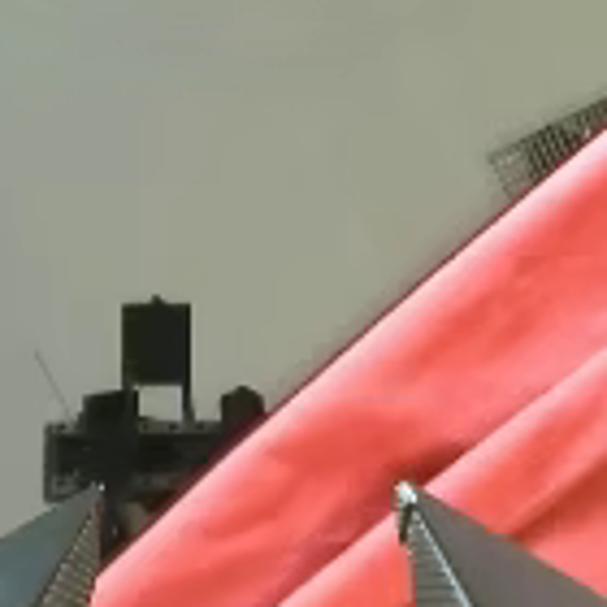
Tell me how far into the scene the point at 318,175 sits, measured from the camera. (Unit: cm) 33.0
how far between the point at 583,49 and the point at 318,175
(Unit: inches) 3.7
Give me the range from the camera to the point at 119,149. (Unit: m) 0.323
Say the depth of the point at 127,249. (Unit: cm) 32.3
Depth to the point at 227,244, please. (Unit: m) 0.326
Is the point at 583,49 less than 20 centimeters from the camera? no
